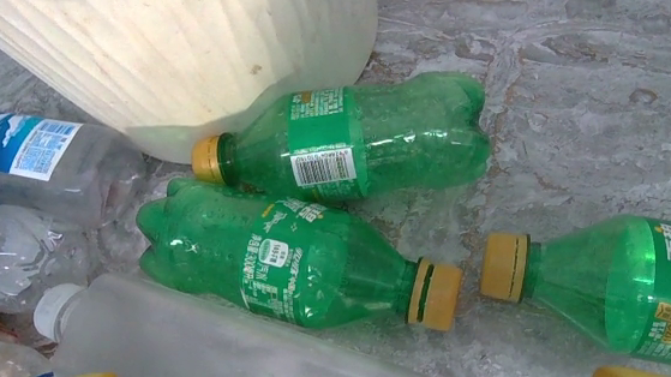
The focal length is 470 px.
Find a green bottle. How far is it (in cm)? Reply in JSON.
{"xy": [348, 143], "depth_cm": 23.0}
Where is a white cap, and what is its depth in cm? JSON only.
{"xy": [58, 294], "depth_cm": 24.2}
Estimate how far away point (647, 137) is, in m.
0.263
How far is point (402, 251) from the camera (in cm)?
26.2
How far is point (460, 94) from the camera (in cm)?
23.1
